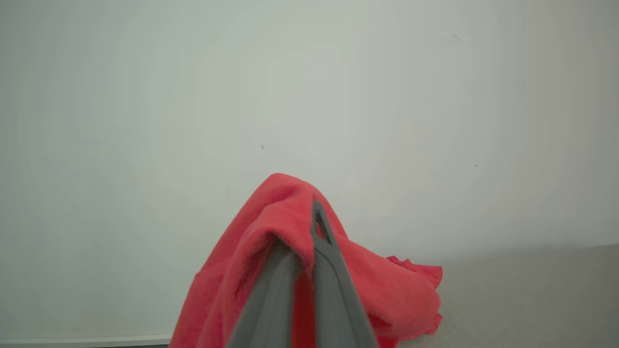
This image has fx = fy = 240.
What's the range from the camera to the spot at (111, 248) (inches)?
Approx. 22.5 inches

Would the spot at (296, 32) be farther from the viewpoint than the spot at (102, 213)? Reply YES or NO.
NO

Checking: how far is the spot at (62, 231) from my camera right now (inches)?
Approx. 21.6 inches

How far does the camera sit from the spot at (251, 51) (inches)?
Approx. 18.7 inches

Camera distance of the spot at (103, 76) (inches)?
Approx. 18.3 inches

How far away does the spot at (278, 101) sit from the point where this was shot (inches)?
Approx. 20.1 inches

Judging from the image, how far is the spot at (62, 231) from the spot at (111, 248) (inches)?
Approx. 4.8 inches

